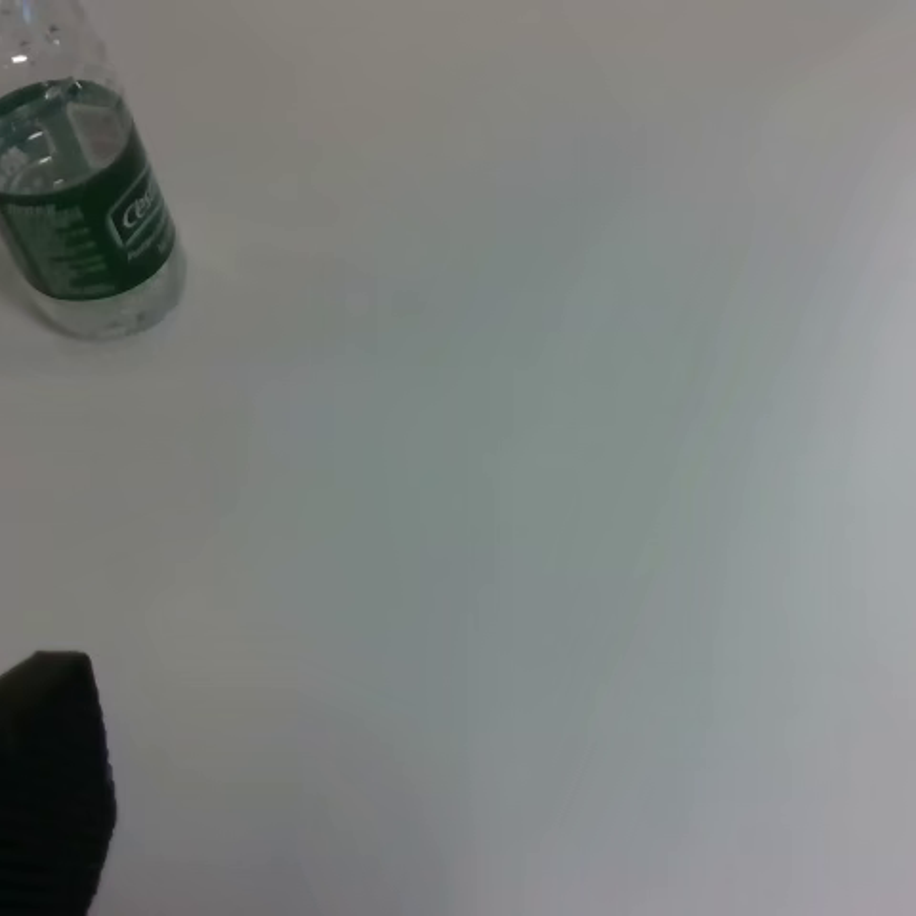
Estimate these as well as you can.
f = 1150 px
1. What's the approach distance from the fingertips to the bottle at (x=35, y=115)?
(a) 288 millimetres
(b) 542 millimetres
(a)
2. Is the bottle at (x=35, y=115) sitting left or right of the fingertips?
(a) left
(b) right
(a)
